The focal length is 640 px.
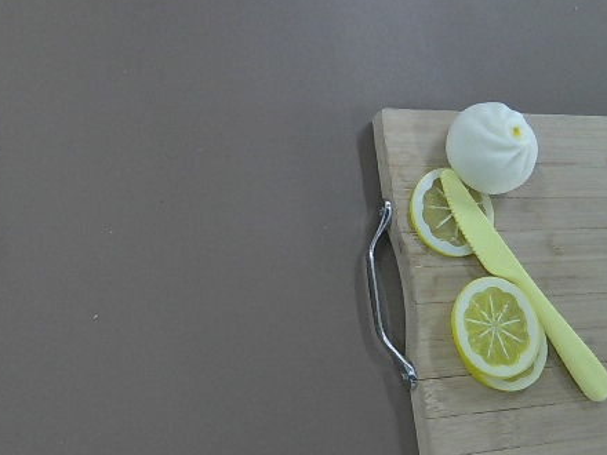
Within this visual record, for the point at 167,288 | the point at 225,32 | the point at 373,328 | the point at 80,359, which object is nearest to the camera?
the point at 80,359

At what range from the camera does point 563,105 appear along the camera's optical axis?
0.482 metres

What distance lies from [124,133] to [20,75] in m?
0.067

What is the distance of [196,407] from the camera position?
0.342 m

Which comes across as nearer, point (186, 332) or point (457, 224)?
point (186, 332)

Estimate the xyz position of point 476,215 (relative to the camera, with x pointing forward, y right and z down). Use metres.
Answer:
(0.403, 0.108, -0.007)

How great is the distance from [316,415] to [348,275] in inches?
3.36

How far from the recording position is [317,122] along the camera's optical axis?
16.35 inches

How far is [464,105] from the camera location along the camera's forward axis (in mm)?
454

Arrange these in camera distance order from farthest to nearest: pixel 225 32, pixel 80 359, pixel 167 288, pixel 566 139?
pixel 566 139 → pixel 225 32 → pixel 167 288 → pixel 80 359

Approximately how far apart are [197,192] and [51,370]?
0.415 ft

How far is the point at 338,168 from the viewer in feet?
1.345

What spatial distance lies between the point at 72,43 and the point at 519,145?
274mm

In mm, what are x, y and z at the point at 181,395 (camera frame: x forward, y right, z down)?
(342, -66, 90)

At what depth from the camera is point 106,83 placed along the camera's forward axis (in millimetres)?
379

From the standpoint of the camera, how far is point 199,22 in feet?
1.345

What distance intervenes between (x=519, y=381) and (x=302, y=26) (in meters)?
0.264

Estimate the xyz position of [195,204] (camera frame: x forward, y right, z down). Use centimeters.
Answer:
(37.4, -6.3, -1.3)

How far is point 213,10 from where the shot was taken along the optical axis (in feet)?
1.364

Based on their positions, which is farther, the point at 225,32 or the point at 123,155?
the point at 225,32

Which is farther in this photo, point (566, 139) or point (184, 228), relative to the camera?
point (566, 139)

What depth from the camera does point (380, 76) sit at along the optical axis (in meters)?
0.440

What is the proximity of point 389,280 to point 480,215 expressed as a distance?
70mm
